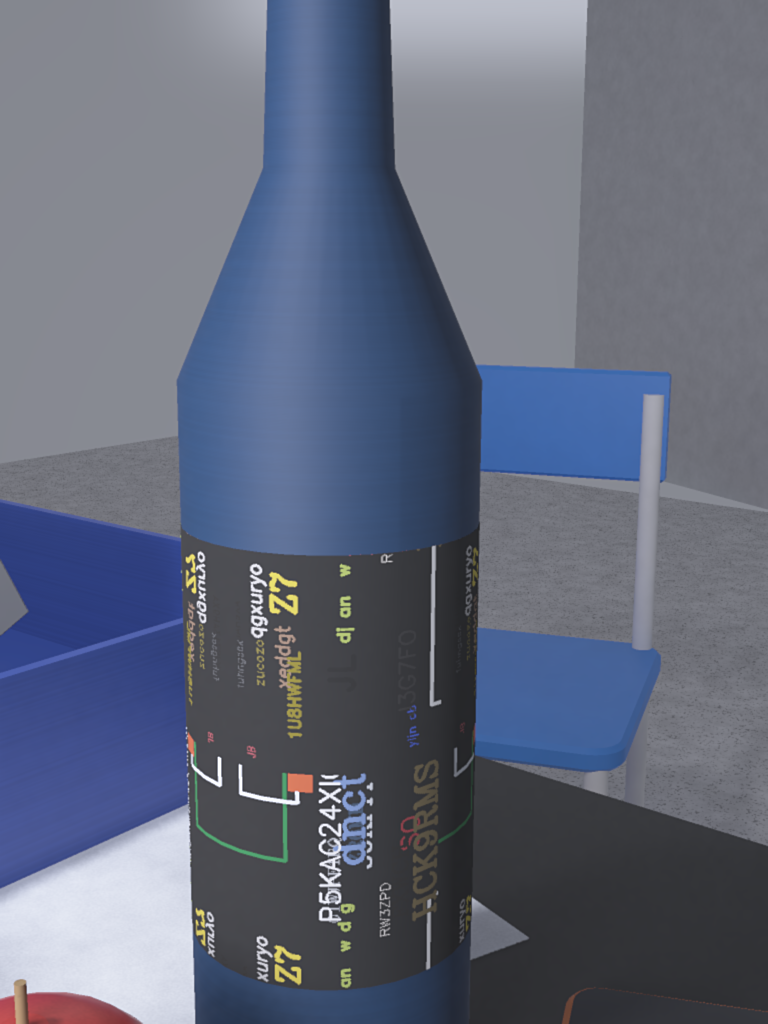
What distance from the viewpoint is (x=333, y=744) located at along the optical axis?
30.8 centimetres

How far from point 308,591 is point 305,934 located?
0.284 feet

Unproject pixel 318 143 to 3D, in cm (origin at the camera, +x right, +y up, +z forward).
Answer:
(-1.5, 8.5, 30.1)

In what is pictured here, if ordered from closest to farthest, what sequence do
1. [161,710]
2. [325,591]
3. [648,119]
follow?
[325,591] < [161,710] < [648,119]

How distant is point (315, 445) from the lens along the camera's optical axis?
0.29m

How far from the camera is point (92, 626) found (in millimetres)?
686

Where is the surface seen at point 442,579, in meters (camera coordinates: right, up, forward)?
(0.014, -0.016, 0.312)

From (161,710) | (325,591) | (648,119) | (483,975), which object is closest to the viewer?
(325,591)

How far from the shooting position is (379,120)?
0.31 m

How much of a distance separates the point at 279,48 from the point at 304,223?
41 millimetres

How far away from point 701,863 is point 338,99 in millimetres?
307

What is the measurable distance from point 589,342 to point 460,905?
570.7 cm

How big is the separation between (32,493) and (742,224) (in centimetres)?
294.5

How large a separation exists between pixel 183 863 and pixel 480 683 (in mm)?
1259

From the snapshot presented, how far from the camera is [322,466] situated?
0.29 m

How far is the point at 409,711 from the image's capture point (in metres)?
0.31

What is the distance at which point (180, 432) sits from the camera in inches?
12.55

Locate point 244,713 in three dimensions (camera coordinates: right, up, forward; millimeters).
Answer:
(-33, -48, 312)

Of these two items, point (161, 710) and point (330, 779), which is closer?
point (330, 779)

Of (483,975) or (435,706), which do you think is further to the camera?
(483,975)

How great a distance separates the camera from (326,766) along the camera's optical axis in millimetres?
310

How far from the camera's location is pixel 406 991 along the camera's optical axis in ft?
1.08

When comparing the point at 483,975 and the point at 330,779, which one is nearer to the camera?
the point at 330,779
